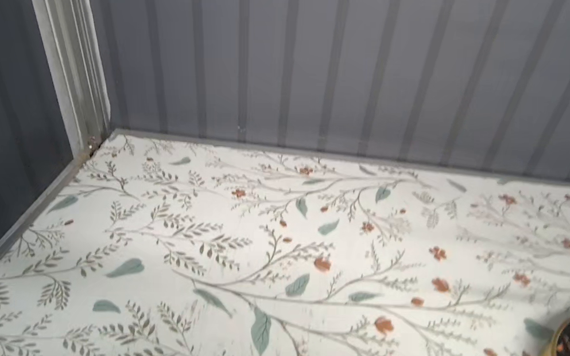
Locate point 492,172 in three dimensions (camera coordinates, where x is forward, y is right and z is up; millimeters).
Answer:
(544, 287, 6)

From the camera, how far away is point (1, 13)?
387 millimetres

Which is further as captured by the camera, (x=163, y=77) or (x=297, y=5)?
(x=163, y=77)

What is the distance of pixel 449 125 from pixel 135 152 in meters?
0.41

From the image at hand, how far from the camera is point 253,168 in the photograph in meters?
0.47

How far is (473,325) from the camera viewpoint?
31.3 centimetres

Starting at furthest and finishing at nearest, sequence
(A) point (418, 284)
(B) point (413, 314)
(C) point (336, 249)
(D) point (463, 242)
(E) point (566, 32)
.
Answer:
(E) point (566, 32)
(D) point (463, 242)
(C) point (336, 249)
(A) point (418, 284)
(B) point (413, 314)

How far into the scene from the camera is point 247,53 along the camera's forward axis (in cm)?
48.9

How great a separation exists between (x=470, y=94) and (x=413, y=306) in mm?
287

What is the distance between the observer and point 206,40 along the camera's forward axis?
1.597 feet

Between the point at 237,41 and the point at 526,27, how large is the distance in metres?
0.33

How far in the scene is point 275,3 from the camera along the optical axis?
45.8 cm

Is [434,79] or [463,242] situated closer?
[463,242]

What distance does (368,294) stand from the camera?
1.082 ft

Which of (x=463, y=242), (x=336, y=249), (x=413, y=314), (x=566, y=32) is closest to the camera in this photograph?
(x=413, y=314)

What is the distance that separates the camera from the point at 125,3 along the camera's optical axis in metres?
0.47

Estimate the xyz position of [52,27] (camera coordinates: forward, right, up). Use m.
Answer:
(0.452, -0.273, 0.164)

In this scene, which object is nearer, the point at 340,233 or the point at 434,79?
the point at 340,233

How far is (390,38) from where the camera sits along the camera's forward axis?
46.7 cm

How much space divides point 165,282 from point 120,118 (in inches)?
12.37

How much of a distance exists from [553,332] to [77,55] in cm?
57.0

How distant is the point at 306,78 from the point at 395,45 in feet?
0.36

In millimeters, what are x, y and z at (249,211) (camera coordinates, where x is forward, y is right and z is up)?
(404, -38, -34)
